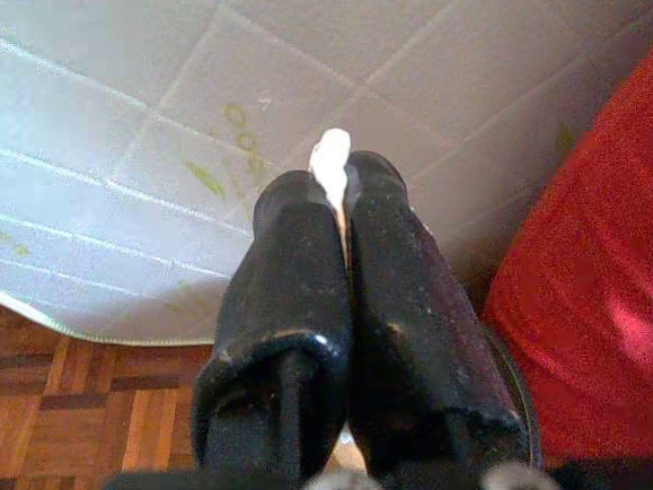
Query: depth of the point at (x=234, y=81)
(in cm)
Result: around 30.4 cm
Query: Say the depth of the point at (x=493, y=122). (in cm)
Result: around 35.3 cm
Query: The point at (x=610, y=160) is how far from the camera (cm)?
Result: around 25.8 cm
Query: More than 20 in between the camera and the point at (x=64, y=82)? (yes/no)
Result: no
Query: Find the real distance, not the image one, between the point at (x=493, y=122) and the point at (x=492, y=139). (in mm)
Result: around 20 mm
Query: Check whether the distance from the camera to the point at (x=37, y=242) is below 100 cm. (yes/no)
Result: yes
